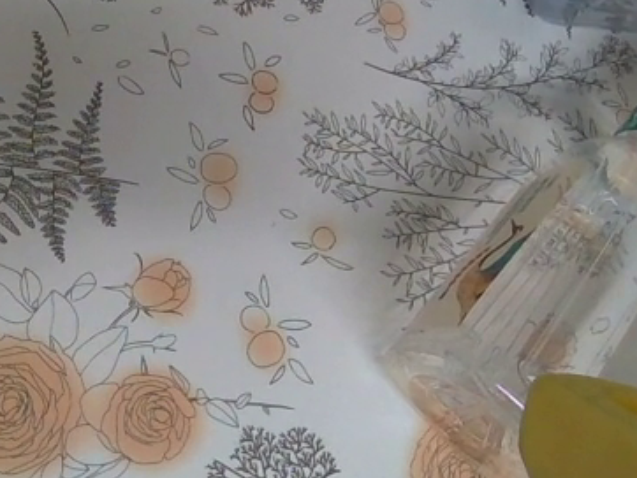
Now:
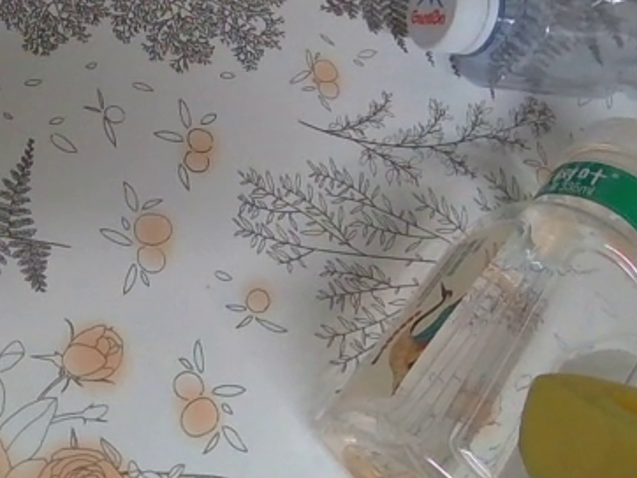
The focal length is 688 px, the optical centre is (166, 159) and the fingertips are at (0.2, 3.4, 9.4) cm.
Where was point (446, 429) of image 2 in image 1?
[513, 361]
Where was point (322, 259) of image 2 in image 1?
[388, 199]
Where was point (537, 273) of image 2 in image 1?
[613, 212]
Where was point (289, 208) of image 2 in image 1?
[354, 148]
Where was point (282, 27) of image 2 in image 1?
out of view
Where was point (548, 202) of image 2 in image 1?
[627, 138]
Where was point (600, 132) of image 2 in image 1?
out of view
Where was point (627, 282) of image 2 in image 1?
out of view
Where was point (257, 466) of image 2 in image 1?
[323, 398]
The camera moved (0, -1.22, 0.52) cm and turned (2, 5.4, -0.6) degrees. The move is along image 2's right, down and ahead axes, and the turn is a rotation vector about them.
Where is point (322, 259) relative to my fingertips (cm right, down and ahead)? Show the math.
Match in image 1: (388, 199)
Lens distortion: small
Corrected for the turn = (388, 199) rotated by (-2, -5.4, 0.6) degrees = (318, 224)
Shift in y = 224 - 259 = -35 px
Pixels from centre = 224 - 159 = 65 px
Depth = (focal length * move down - pixels from centre * move ahead) / shift = (688 * (-1.22) - 65 * 0.52) / (-35) = (-839.36 - 33.8) / (-35) = -873.16 / (-35) = 24.9 cm
Right of the camera = (x - centre x) * depth / focal length = (322 - 166) * 24.9 / 688 = 5.6 cm
Down from the camera = (y - centre y) * depth / focal length = (259 - 159) * 24.9 / 688 = 3.6 cm
Offset = (right, down, depth) - fingertips = (5.6, 3.6, 24.9) - (0.2, 3.4, 9.4) = (5.4, 0.2, 15.5) cm
Would closing now pinch that exact spot? no
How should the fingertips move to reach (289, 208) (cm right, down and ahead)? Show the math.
Match in image 1: (354, 148)
Lens distortion: small
Corrected for the turn = (354, 148) rotated by (-2, -5.4, 0.6) degrees = (286, 174)
Shift in y = 174 - 208 = -34 px
Pixels from centre = 174 - 159 = 15 px
Depth = (focal length * move down - pixels from centre * move ahead) / shift = (688 * (-1.22) - 15 * 0.52) / (-34) = (-839.36 - 7.8) / (-34) = -847.16 / (-34) = 24.9 cm
Right of the camera = (x - centre x) * depth / focal length = (289 - 166) * 24.9 / 688 = 4.5 cm
Down from the camera = (y - centre y) * depth / focal length = (208 - 159) * 24.9 / 688 = 1.8 cm
Offset = (right, down, depth) - fingertips = (4.5, 1.8, 24.9) - (0.2, 3.4, 9.4) = (4.3, -1.6, 15.5) cm
Would closing now pinch that exact spot? no
